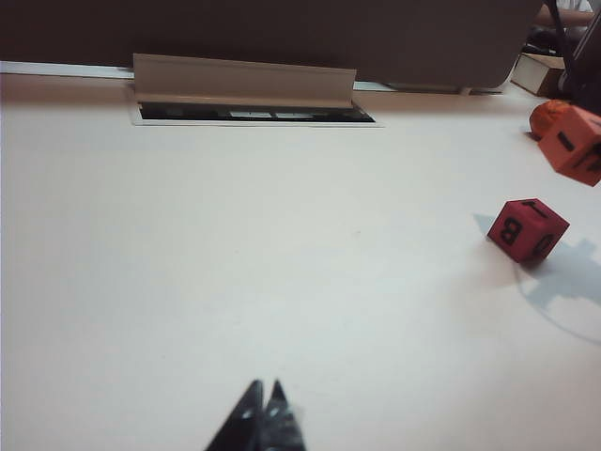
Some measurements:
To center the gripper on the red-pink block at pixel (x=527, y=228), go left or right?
Right for the red-pink block at pixel (x=527, y=228).
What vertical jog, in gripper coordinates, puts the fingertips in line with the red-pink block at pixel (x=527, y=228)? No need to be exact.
The gripper should go 6 in down.
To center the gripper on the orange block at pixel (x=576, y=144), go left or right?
Right for the orange block at pixel (x=576, y=144).
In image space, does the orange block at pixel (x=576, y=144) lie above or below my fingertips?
In the photo, the orange block at pixel (x=576, y=144) is above the fingertips.
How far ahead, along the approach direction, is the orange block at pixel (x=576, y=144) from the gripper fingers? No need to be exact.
Still 13 in.
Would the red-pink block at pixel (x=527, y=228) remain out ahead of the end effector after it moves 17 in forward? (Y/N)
N.
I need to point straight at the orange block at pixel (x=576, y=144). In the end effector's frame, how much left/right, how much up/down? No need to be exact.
Shift 10 in right and 2 in down.
